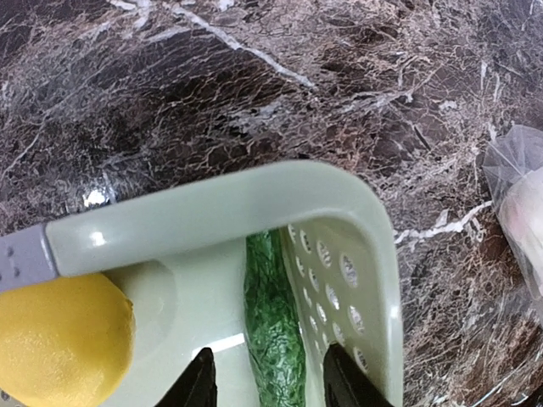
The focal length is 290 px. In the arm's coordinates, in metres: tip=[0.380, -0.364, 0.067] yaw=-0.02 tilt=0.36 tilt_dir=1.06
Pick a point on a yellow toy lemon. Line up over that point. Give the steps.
Yellow toy lemon: at (66, 328)
Going straight down, the gripper lands at: (263, 334)
Gap right in the picture: about -0.076 m
Gap up in the picture: about 0.010 m
Picture right, in the arm's axes = (cos(yaw), sin(yaw)) = (cos(-0.02), sin(-0.02)) = (1.000, -0.020)
Picture up, in the arm's axes = (-sin(yaw), cos(yaw)) = (0.020, 1.000)
Move = gap right * picture right + gap up * picture up = -0.076 * (1.000, -0.020) + 0.010 * (0.020, 1.000) = (-0.076, 0.012) m
Target = tip + move = (0.380, -0.364) + (-0.076, 0.012) = (0.304, -0.352) m
Distance to move = sqrt((-0.076)^2 + 0.012^2) = 0.077 m
Lined up before the move (within 0.02 m)? 0.077 >= 0.02, so no
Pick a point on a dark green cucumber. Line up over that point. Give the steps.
Dark green cucumber: at (274, 338)
Going straight down, the gripper lands at: (263, 334)
Gap right in the picture: about 0.004 m
Gap up in the picture: about -0.001 m
Picture right, in the arm's axes = (cos(yaw), sin(yaw)) = (cos(-0.02), sin(-0.02)) = (1.000, -0.020)
Picture up, in the arm's axes = (-sin(yaw), cos(yaw)) = (0.020, 1.000)
Move = gap right * picture right + gap up * picture up = 0.004 * (1.000, -0.020) + (-0.001) * (0.020, 1.000) = (0.004, -0.001) m
Target = tip + move = (0.380, -0.364) + (0.004, -0.001) = (0.384, -0.365) m
Distance to move = sqrt(0.004^2 + (-0.001)^2) = 0.004 m
Lined up before the move (within 0.02 m)? 0.004 < 0.02, so yes
